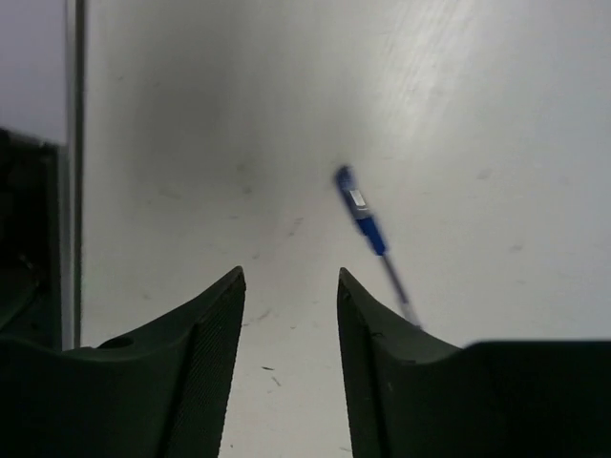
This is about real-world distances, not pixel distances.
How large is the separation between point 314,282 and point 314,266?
14mm

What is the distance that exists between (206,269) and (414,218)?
15.2cm

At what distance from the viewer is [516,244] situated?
0.841 ft

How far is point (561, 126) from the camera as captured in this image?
0.218 meters

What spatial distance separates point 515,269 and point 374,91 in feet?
0.532

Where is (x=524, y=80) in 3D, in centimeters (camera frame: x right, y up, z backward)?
(12.3, 8.7, -20.8)

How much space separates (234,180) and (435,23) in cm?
14.6

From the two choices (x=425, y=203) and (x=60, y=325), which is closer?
(x=425, y=203)

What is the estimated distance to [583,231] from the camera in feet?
0.818

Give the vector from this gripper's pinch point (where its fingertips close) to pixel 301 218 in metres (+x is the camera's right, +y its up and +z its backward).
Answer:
(0.003, 0.028, -0.103)

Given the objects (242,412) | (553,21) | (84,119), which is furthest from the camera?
(242,412)

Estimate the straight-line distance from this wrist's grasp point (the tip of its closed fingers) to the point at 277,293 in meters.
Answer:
0.137

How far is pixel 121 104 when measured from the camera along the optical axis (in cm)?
22.2

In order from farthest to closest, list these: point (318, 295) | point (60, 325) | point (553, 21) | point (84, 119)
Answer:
point (60, 325) > point (318, 295) > point (84, 119) > point (553, 21)

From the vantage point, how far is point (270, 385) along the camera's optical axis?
0.330 metres

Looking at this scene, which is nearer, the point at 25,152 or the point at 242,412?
the point at 25,152

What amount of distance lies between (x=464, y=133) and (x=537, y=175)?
56 mm

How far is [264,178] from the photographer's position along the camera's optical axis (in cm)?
24.1

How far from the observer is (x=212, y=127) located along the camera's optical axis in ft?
0.743

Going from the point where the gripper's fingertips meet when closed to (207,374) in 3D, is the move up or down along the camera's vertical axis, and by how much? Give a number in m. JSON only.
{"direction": "down", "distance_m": 0.018}

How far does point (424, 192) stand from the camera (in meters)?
0.241

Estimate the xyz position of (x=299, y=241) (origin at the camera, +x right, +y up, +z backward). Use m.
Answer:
(-0.005, -0.005, -0.261)

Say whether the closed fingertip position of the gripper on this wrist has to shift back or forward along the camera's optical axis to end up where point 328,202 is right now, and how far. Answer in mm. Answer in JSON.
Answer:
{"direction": "forward", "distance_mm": 97}

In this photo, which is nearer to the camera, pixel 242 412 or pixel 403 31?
pixel 403 31

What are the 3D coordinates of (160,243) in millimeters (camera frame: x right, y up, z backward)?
(-103, -6, -266)

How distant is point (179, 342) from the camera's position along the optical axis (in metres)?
0.077

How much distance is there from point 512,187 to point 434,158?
0.055 m
